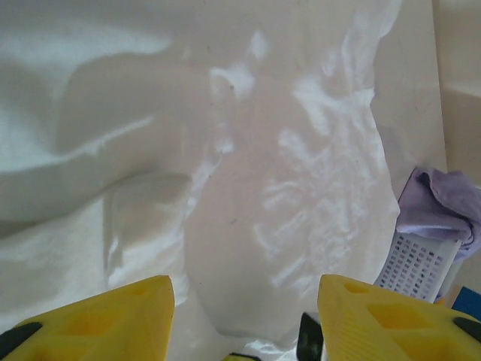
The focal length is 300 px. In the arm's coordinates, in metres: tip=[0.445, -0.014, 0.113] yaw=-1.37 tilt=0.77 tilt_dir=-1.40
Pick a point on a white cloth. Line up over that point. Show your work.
White cloth: at (286, 188)
Going straight down, the gripper lands at: (123, 193)
Error right in the image ≈ 0.135 m
Error up in the image ≈ -0.049 m
Image right, in the arm's axes = (cos(yaw), sin(yaw)) = (cos(-1.37), sin(-1.37)) = (0.199, -0.980)
Image up, in the arm's axes = (-sin(yaw), cos(yaw)) = (0.980, 0.199)
Move = error right × image right + error up × image up = 0.135 × (0.199, -0.980) + (-0.049) × (0.980, 0.199) = (-0.021, -0.142) m
Goal = tip + move = (0.445, -0.014) + (-0.021, -0.142) = (0.424, -0.156) m
Distance to move = √((-0.021)² + (-0.142)²) = 0.144 m
Already lined up (within 0.02 m)? 0.144 ≥ 0.02, so no
